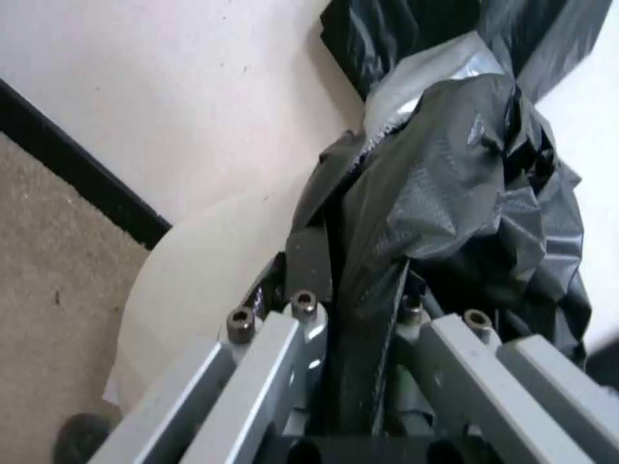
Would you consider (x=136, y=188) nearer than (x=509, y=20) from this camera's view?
No

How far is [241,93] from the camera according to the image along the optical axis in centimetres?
43.2

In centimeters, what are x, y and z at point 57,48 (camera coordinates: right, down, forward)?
(-31.8, -17.7, 39.5)

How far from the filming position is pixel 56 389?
0.350m

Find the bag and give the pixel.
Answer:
[445,199]

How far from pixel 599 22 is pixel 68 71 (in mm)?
683

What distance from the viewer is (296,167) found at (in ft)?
1.609

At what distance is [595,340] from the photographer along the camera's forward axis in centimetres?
73.0

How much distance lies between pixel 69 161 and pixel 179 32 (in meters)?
0.230

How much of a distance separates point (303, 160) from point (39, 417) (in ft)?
1.280

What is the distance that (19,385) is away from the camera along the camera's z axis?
0.328m

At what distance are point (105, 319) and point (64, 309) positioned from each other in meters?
0.048

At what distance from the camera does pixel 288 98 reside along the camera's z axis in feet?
1.438

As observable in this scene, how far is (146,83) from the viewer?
420 mm

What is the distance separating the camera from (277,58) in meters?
0.412

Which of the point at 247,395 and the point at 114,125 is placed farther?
the point at 114,125

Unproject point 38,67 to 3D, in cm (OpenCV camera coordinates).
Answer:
(-35.0, -16.2, 40.5)

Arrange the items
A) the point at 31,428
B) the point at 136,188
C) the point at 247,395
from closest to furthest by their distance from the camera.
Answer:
the point at 247,395, the point at 31,428, the point at 136,188
